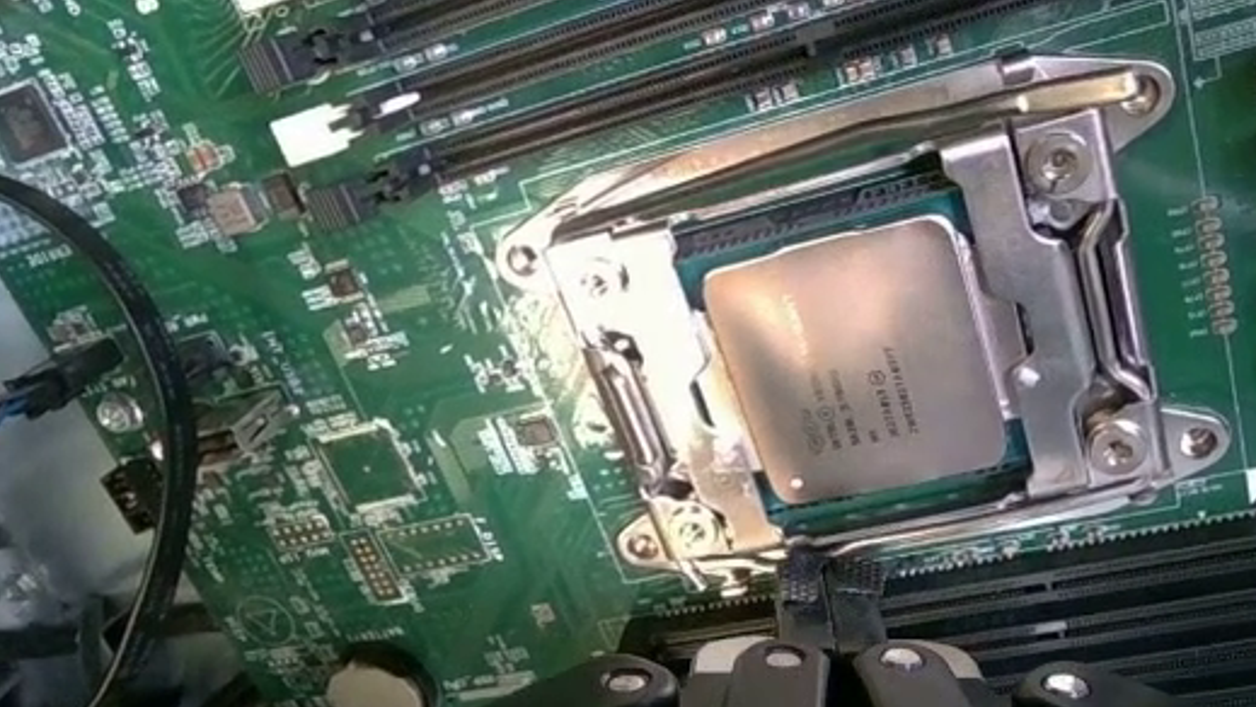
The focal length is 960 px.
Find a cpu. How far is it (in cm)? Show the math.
Position in the image: (872, 359)
Opposite edges: (736, 393), (986, 334)
Size in pixels = sqrt((986 - 736)^2 + (393 - 334)^2) = 257 px
Actual size: about 3.9 cm
Distance from the camera = focal length * actual size / size in pixels = 960 * 3.9 / 257 = 14.6 cm
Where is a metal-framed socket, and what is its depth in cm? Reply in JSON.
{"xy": [1063, 294], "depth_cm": 13.7}
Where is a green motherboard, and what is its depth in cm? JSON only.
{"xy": [405, 313], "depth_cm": 16.1}
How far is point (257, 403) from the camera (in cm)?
16.6
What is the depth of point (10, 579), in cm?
21.5
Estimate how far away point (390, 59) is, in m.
0.139
